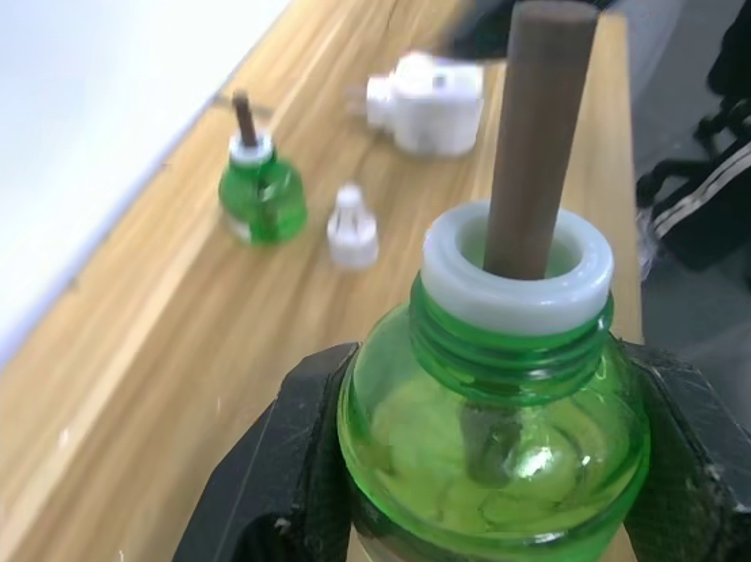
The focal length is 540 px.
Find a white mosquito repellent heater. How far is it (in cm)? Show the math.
Pixel: (424, 102)
Edge pixels: (366, 95), (480, 114)
Apparent size = √((480 − 366)² + (114 − 95)²) = 116 px
Real size ≈ 7.3 cm
Depth = focal length × real size / apparent size = 540 × 7.3 / 116 = 34.0 cm
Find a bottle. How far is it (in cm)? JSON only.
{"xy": [494, 492], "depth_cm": 6.5}
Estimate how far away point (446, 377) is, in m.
0.065
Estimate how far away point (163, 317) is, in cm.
27.6
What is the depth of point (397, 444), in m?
0.067
